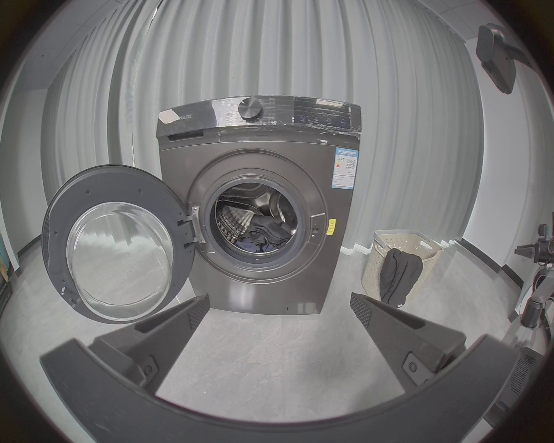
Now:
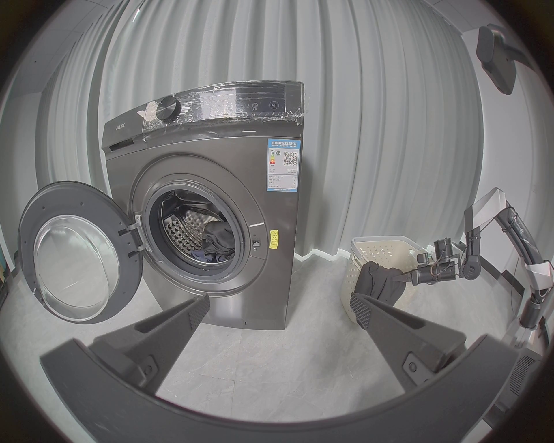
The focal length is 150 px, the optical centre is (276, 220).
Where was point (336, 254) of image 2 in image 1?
[352, 248]
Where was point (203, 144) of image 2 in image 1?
[283, 145]
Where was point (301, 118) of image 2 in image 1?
[360, 135]
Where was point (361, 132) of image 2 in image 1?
[378, 138]
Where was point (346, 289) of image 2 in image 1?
[369, 276]
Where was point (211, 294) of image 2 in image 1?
[259, 281]
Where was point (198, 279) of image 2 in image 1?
[250, 267]
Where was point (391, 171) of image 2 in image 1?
[403, 173]
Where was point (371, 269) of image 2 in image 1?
[395, 254]
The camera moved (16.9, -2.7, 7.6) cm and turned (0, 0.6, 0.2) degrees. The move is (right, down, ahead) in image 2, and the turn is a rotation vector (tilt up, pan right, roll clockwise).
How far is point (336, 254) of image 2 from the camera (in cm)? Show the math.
Match in image 1: (352, 248)
Lens distortion: too large to triangulate
Estimated depth ≈ 108.4 cm
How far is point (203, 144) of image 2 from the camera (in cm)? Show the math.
Match in image 1: (283, 145)
Lens distortion: too large to triangulate
Estimated depth ≈ 28.1 cm
